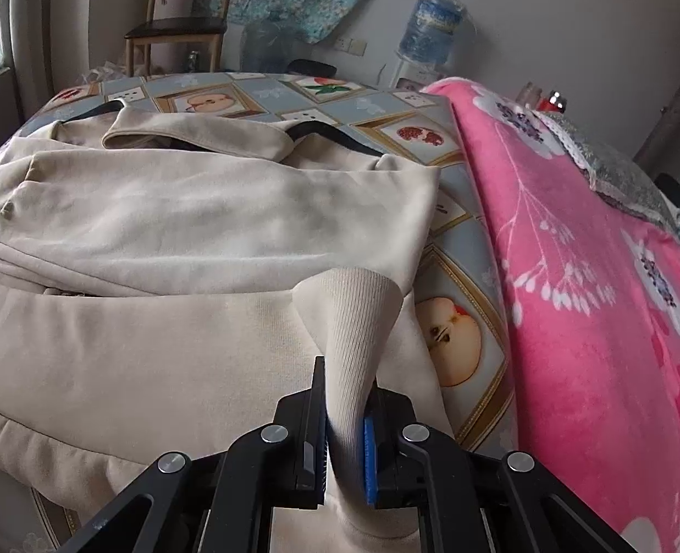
Looking through the camera, the pink flowered blanket at (584, 299) is about 26.7 centimetres away.
The camera is separated from the spot at pixel (183, 208) by 23.0 centimetres.
From the lens, the large cream jacket at (161, 341) is about 16.3 centimetres away.
The camera is separated from the spot at pixel (339, 18) by 129.6 centimetres.
The spot at pixel (618, 332) has a depth from the camera of 25.5 centimetres.
The spot at pixel (468, 72) appears at a camera distance of 152.9 centimetres.
